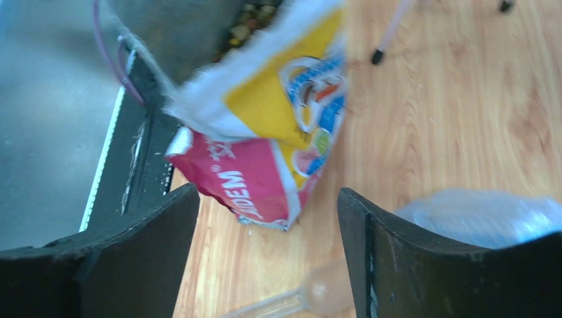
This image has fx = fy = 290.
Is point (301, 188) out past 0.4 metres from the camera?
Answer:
Nope
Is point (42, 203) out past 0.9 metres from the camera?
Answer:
Nope
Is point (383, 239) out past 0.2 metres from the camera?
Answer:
Nope
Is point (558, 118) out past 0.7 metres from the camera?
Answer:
Nope
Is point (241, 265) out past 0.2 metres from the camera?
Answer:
Yep
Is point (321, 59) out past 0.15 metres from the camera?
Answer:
Yep
